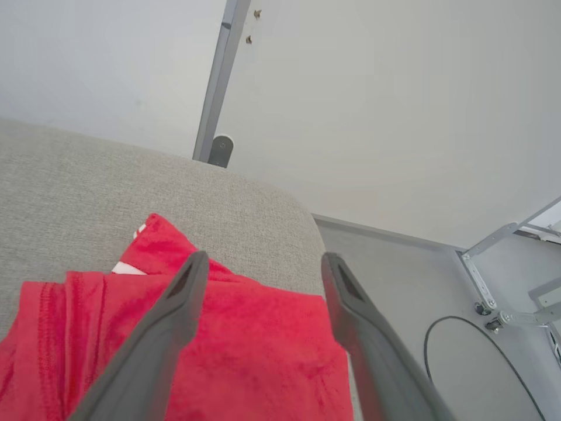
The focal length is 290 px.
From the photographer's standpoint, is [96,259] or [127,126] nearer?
[96,259]

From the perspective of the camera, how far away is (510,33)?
497mm

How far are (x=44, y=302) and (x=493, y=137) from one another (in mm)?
801

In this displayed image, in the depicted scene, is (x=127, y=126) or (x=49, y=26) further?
(x=127, y=126)

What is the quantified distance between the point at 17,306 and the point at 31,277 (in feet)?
0.075

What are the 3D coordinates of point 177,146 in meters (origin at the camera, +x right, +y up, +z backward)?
(-0.180, 0.112, -0.503)

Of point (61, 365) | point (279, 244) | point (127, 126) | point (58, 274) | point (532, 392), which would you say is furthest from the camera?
point (532, 392)

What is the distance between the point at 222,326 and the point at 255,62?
1.436 ft

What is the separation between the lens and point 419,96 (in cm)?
55.8

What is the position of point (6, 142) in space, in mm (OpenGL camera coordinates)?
(-273, 69, -268)

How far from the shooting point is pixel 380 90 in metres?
0.544

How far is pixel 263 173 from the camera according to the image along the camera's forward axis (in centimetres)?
64.6

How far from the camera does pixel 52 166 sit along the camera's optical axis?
268 mm

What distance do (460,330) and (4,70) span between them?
118.6cm

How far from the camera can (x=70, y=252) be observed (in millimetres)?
210

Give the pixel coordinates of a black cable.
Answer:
[446, 317]

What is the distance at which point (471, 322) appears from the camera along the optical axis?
2.951 ft

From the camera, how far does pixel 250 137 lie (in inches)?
22.91
